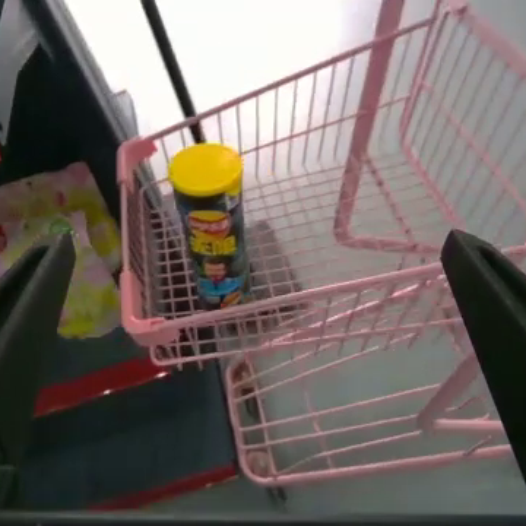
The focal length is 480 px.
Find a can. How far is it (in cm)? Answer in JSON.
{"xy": [206, 167], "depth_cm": 43.6}
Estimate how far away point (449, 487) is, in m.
0.956
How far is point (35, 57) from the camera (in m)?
0.621
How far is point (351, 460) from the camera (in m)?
1.006
